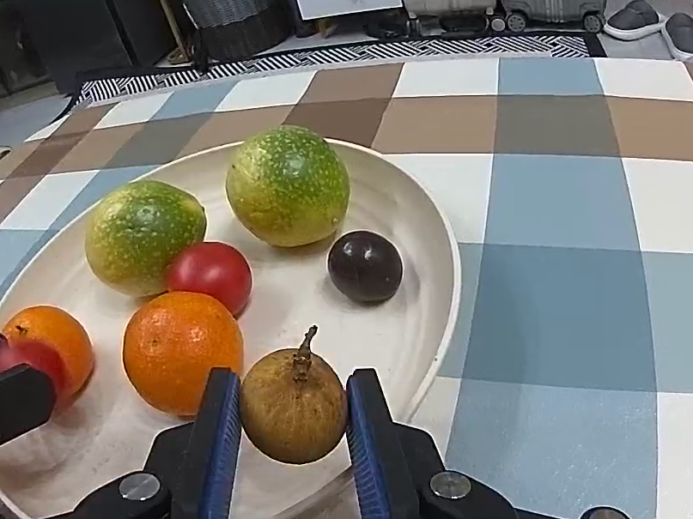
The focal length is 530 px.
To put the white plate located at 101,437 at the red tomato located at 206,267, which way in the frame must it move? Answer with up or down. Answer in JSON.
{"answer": "up"}

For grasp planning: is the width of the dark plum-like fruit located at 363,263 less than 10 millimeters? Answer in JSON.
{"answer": false}

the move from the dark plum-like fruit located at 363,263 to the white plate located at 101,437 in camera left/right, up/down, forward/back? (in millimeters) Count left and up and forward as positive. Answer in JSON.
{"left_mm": 102, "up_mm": -69, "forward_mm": -2}

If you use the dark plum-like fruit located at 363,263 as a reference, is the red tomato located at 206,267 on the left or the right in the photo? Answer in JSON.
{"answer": "left"}

